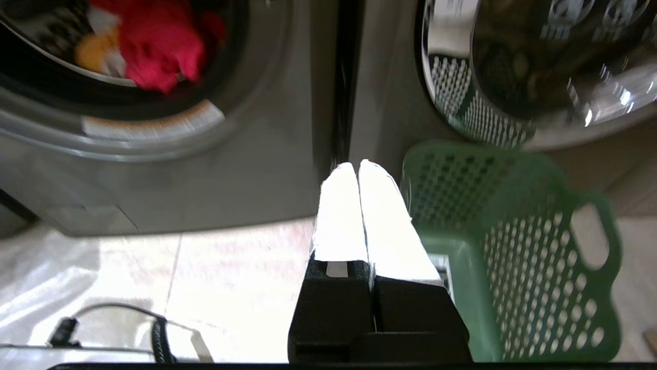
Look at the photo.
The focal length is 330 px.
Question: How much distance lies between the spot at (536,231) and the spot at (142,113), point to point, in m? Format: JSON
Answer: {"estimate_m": 0.744}

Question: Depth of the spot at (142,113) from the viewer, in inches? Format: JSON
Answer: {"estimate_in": 22.6}

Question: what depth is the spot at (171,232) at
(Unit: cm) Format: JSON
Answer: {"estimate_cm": 80.3}

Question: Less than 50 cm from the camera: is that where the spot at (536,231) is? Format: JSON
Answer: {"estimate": false}

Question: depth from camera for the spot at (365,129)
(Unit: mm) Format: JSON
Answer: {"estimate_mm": 607}

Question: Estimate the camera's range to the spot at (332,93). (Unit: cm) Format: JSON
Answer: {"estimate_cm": 57.4}

